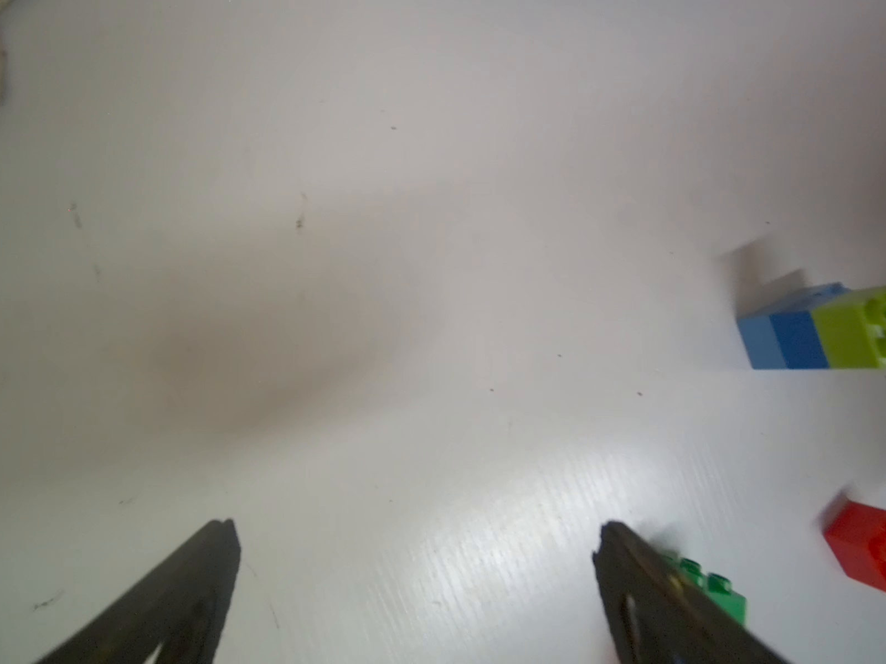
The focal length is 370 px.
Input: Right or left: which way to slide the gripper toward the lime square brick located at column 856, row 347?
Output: right
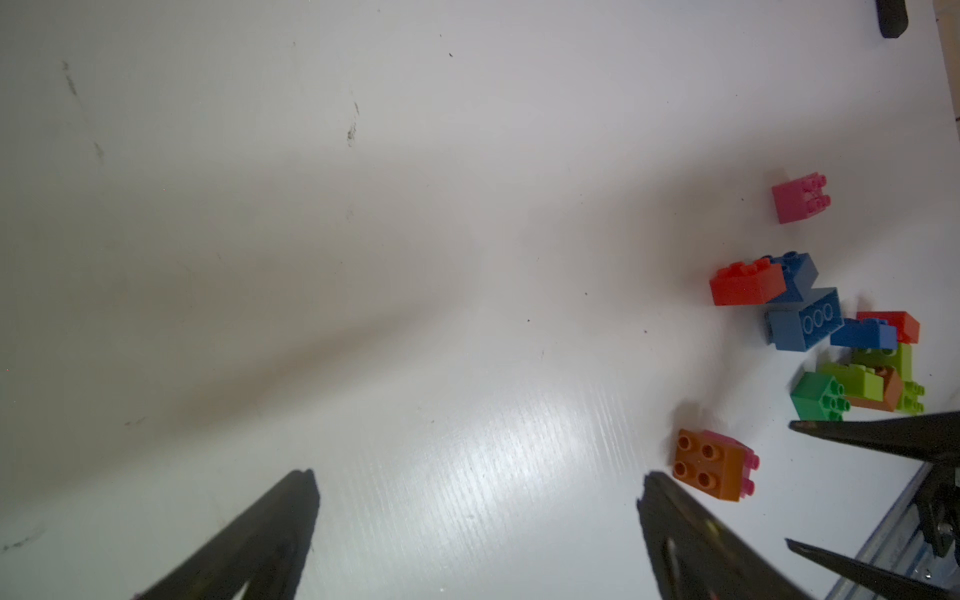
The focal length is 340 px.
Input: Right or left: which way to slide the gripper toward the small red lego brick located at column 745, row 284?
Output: right
